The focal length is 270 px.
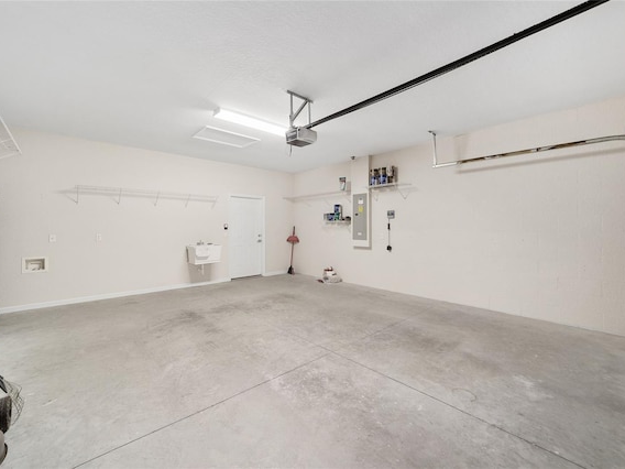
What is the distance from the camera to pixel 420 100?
320 centimetres

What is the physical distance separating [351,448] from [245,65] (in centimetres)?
312

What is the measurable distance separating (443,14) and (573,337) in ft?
12.2

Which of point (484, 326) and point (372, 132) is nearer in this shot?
point (484, 326)

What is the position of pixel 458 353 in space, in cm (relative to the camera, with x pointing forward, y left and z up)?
(274, -151, -123)

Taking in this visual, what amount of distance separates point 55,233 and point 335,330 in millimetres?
4807

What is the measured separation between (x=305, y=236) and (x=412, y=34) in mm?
5629

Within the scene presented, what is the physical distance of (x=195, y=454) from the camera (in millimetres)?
1576

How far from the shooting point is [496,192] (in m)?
4.06

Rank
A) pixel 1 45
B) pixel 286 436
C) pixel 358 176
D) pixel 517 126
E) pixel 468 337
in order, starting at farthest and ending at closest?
1. pixel 358 176
2. pixel 517 126
3. pixel 468 337
4. pixel 1 45
5. pixel 286 436

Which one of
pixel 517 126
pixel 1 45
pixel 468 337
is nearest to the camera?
pixel 1 45

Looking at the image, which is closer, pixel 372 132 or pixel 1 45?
pixel 1 45

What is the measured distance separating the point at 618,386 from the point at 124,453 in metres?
3.63

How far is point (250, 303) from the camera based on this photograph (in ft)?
15.3

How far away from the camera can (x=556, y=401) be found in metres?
1.97

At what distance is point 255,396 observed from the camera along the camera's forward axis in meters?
2.10

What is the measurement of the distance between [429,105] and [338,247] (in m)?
3.83

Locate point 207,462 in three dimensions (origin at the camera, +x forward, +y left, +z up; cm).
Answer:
(151, 58, -126)

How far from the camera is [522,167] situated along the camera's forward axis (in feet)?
12.5

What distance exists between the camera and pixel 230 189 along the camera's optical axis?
21.6 ft

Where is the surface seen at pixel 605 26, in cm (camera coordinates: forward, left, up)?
(198, -223, 158)

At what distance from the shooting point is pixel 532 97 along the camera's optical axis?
308 centimetres

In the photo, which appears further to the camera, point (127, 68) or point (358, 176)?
point (358, 176)
